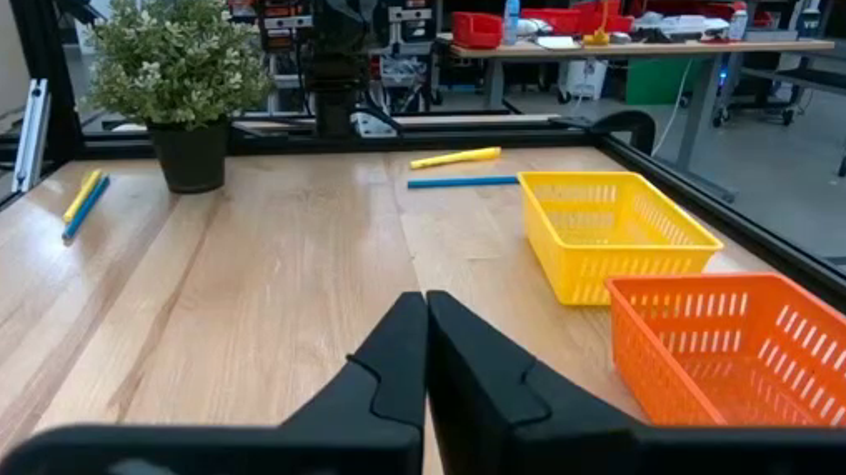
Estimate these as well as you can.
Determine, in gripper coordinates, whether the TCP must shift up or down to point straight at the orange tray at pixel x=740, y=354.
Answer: down
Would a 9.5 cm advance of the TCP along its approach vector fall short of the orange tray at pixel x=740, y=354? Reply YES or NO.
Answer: YES
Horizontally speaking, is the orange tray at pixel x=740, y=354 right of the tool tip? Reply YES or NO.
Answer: YES
